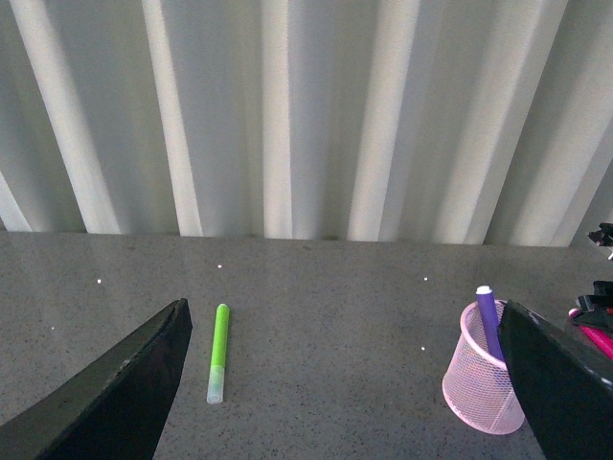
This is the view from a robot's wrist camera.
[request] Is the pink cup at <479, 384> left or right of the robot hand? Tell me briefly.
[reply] My answer: right.
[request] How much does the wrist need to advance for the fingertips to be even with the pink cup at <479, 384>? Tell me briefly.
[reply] Approximately 15.8 centimetres.
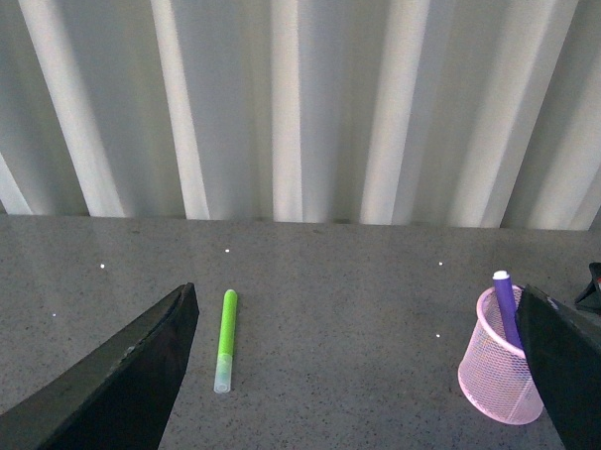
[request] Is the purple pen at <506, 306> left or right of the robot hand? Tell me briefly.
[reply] My answer: right.
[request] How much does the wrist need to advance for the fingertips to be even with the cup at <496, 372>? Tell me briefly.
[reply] Approximately 15.7 centimetres.
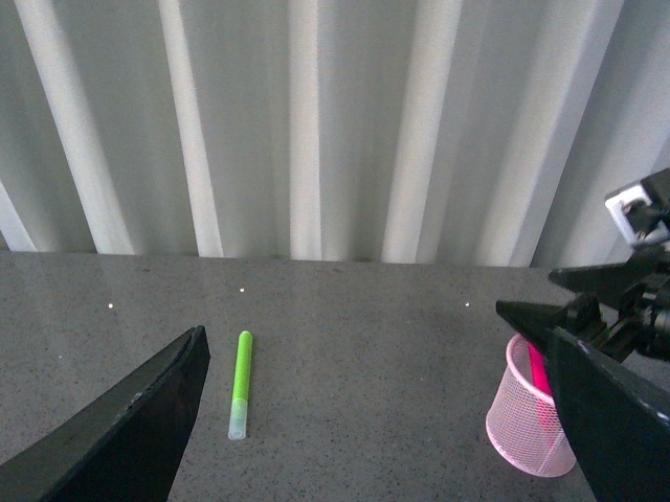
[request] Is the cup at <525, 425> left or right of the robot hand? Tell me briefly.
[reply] My answer: right.
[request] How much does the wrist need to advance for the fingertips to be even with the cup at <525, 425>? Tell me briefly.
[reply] Approximately 15.7 centimetres.
